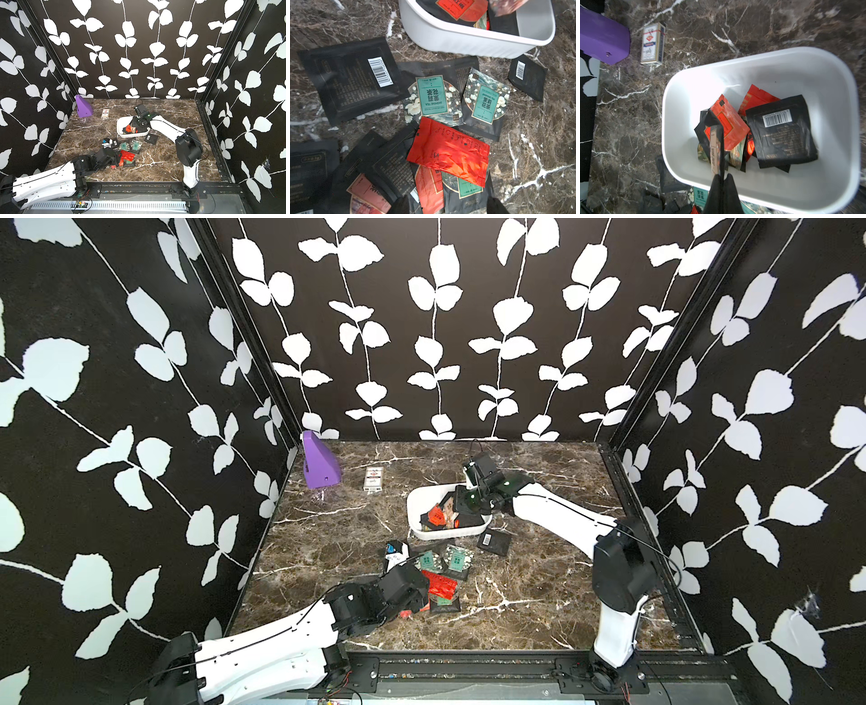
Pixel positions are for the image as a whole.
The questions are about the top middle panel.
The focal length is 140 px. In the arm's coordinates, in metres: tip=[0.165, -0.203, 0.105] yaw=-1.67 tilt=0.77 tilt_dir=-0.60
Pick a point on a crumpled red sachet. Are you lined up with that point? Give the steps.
Crumpled red sachet: at (447, 153)
Going straight down, the gripper lands at: (422, 181)
Gap right in the image ≈ 0.026 m
Gap up in the image ≈ 0.031 m
Image right, in the arm's axes = (cos(yaw), sin(yaw)) = (cos(-1.67), sin(-1.67)) = (-0.099, -0.995)
Image up, in the arm's axes = (-sin(yaw), cos(yaw)) = (0.995, -0.099)
Move = gap right · image right + gap up · image up = 0.026 · (-0.099, -0.995) + 0.031 · (0.995, -0.099) = (0.028, -0.029) m
Target = tip + move = (0.165, -0.203) + (0.028, -0.029) = (0.193, -0.232) m
Distance to move = √(0.028² + (-0.029)²) = 0.040 m
Lined up (within 0.02 m)? 0.040 ≥ 0.02, so no
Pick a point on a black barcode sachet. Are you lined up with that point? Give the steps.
Black barcode sachet: at (349, 80)
Going straight down, the gripper lands at: (422, 181)
Gap right in the image ≈ -0.084 m
Gap up in the image ≈ 0.106 m
Image right, in the arm's axes = (cos(yaw), sin(yaw)) = (cos(-1.67), sin(-1.67)) = (-0.099, -0.995)
Image up, in the arm's axes = (-sin(yaw), cos(yaw)) = (0.995, -0.099)
Move = gap right · image right + gap up · image up = -0.084 · (-0.099, -0.995) + 0.106 · (0.995, -0.099) = (0.114, 0.073) m
Target = tip + move = (0.165, -0.203) + (0.114, 0.073) = (0.279, -0.130) m
Distance to move = √(0.114² + 0.073²) = 0.135 m
Lined up (within 0.02 m)? 0.135 ≥ 0.02, so no
